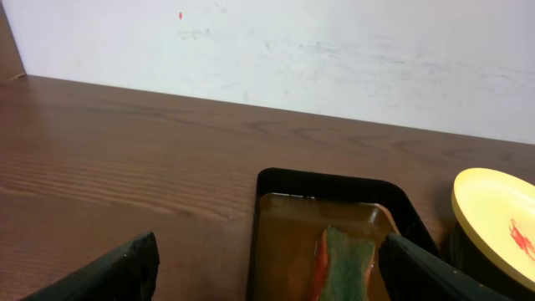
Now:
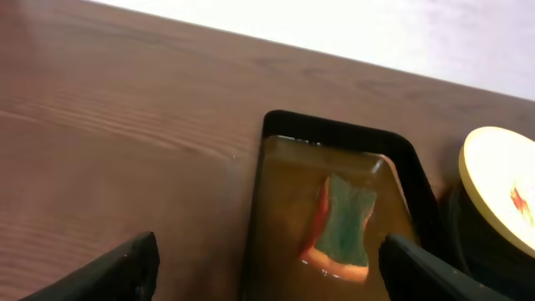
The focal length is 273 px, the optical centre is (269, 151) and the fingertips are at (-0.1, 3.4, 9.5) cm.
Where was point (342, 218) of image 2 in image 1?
[343, 271]
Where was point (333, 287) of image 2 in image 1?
out of view
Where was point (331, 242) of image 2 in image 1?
[334, 297]
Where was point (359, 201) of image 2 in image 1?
[358, 252]
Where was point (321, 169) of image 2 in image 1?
[317, 223]
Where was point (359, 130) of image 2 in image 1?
[351, 182]
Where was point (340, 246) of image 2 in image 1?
[344, 300]
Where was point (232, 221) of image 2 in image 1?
[231, 284]
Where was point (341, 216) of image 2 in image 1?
[341, 268]
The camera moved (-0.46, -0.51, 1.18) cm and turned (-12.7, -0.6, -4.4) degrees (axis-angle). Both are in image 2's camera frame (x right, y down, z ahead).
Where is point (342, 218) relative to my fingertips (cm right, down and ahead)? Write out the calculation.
In image 1: (343, 271)
Lens distortion: small
Without the rotation = (343, 271) rotated by (12.7, 0.6, 4.4) degrees = (334, 209)
Shift in y = 209 - 218 = -9 px, too small to triangulate
Estimated depth ≈ 24.7 cm
Right of the camera = (x - centre x) * depth / focal length = (342 - 269) * 24.7 / 273 = 6.6 cm
Down from the camera = (y - centre y) * depth / focal length = (218 - 151) * 24.7 / 273 = 6.1 cm
Offset = (right, down, depth) - fingertips = (6.6, 6.1, 24.7) - (-0.1, 3.4, 9.5) = (6.7, 2.7, 15.2) cm
Between the fingers? no
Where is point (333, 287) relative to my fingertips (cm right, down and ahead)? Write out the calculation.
In image 1: out of view, so can't triangulate
Estimated depth ≈ 23.0 cm
Right of the camera = (x - centre x) * depth / focal length = (333 - 269) * 23.0 / 273 = 5.4 cm
Down from the camera = (y - centre y) * depth / focal length = (287 - 151) * 23.0 / 273 = 11.5 cm
Offset = (right, down, depth) - fingertips = (5.4, 11.5, 23.0) - (-0.1, 3.4, 9.5) = (5.5, 8.1, 13.5) cm
Between the fingers? no
